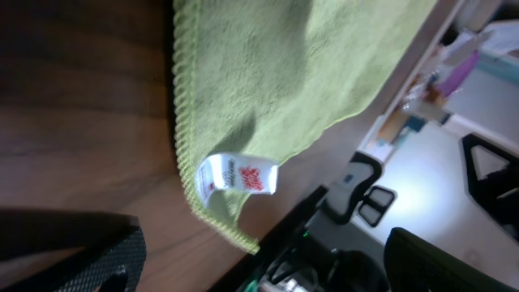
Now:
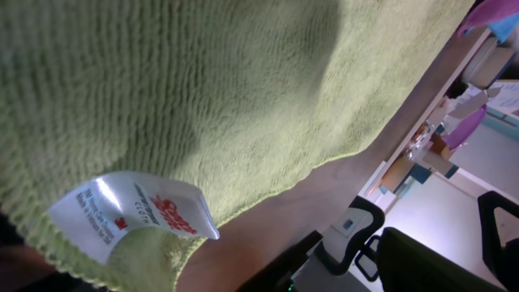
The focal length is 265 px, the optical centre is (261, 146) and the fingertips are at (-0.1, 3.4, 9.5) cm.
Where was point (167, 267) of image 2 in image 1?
[228, 215]
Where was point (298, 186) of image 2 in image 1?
[312, 146]
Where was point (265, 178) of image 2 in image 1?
[290, 142]
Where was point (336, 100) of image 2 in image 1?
[341, 74]
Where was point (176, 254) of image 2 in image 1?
[233, 206]
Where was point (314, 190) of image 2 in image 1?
[321, 148]
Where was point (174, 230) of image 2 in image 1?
[246, 188]
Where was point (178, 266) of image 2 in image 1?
[235, 214]
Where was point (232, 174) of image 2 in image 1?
[270, 142]
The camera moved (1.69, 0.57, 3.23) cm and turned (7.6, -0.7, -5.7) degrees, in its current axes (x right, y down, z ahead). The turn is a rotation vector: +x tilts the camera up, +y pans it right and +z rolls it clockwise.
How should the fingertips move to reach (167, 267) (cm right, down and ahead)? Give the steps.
Same point in image 1: (228, 215)
Lens distortion: small
With the camera's turn undone = (228, 215) rotated by (-7.6, 0.7, 5.7) degrees = (221, 250)
Shift in x = 221 − 167 = 54 px
Pixels from centre = 221 − 261 = -40 px
Depth = (focal length × move right − pixels from centre × move ahead) ÷ shift = (265 × 1.69 − (-40) × 3.23) ÷ 54 = (447.85 − (-129.2)) ÷ 54 = 577.05 ÷ 54 = 10.7 cm
Right of the camera = (x − centre x) × depth ÷ focal length = (167 − 261) × 10.7 ÷ 265 = -3.8 cm
Down from the camera = (y − centre y) × depth ÷ focal length = (267 − 146) × 10.7 ÷ 265 = 4.9 cm
Offset = (right, down, depth) − fingertips = (-3.8, 4.9, 10.7) − (-0.1, 3.4, 9.5) = (-3.7, 1.5, 1.2) cm
Is that point where the fingertips would close? no
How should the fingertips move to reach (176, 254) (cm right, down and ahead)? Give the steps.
Same point in image 1: (233, 206)
Lens distortion: small
With the camera's turn undone = (233, 206) rotated by (-7.6, 0.7, 5.7) degrees = (227, 241)
Shift in x = 227 − 176 = 51 px
Pixels from centre = 227 − 261 = -34 px
Depth = (focal length × move right − pixels from centre × move ahead) ÷ shift = (265 × 1.69 − (-34) × 3.23) ÷ 51 = (447.85 − (-109.82)) ÷ 51 = 557.67 ÷ 51 = 10.9 cm
Right of the camera = (x − centre x) × depth ÷ focal length = (176 − 261) × 10.9 ÷ 265 = -3.5 cm
Down from the camera = (y − centre y) × depth ÷ focal length = (254 − 146) × 10.9 ÷ 265 = 4.4 cm
Offset = (right, down, depth) − fingertips = (-3.5, 4.4, 10.9) − (-0.1, 3.4, 9.5) = (-3.4, 1.0, 1.4) cm
Is that point where the fingertips would close? maybe
